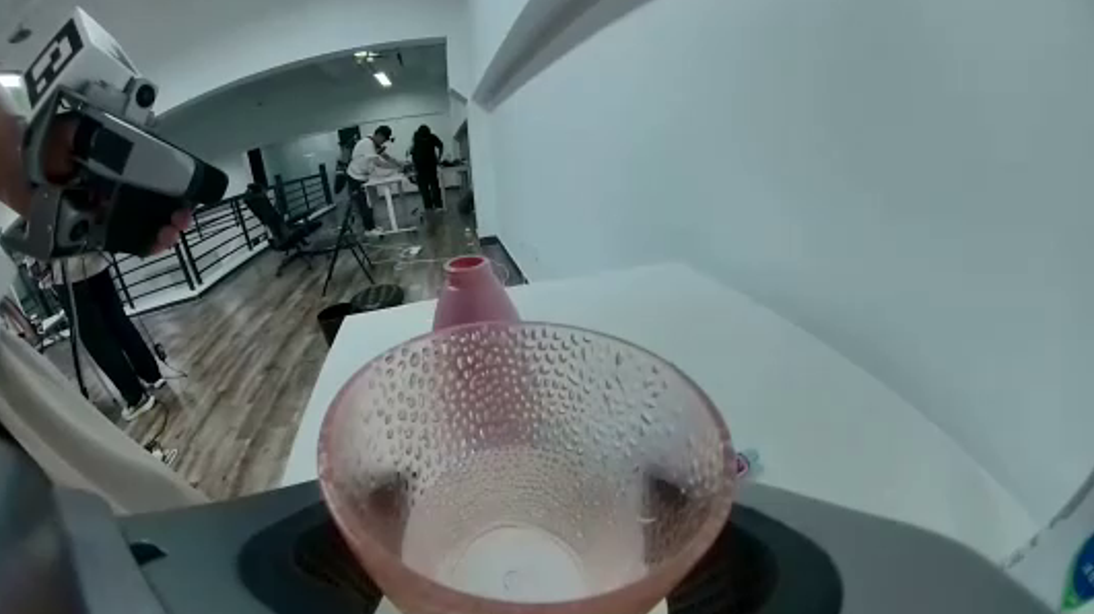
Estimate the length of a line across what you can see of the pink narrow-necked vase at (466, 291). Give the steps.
True span ≈ 4.0 cm
Edge pixels: (439, 295), (506, 286)
Apparent span = √((506 − 439)² + (295 − 286)²) = 68 px
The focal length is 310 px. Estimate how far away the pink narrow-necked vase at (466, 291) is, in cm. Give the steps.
Depth = focal length × true span / apparent span = 310 × 4.0 / 68 = 18.2 cm
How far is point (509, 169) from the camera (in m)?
2.224
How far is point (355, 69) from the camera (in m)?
3.497
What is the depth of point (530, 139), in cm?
162.0
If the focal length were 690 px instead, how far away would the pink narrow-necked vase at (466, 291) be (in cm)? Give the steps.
Depth = focal length × true span / apparent span = 690 × 4.0 / 68 = 40.6 cm
